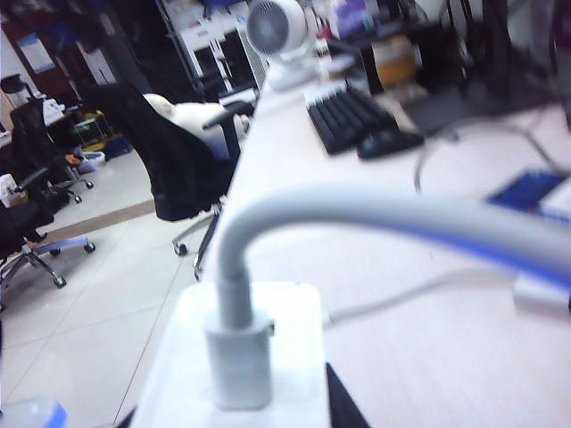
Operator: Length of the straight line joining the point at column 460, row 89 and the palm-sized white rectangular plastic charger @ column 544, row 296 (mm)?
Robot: 626 millimetres.
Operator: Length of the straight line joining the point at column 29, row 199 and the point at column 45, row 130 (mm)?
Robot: 1030 millimetres.
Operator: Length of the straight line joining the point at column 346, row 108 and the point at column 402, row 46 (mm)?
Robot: 187 millimetres.
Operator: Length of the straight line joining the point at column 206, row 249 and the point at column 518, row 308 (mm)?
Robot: 1935 millimetres.
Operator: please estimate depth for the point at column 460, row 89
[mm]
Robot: 838 millimetres.
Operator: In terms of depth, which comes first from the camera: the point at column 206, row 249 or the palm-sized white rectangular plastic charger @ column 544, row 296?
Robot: The palm-sized white rectangular plastic charger @ column 544, row 296.
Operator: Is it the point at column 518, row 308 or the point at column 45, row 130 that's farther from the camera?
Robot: The point at column 45, row 130.
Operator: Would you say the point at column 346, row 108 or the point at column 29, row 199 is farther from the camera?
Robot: The point at column 29, row 199.
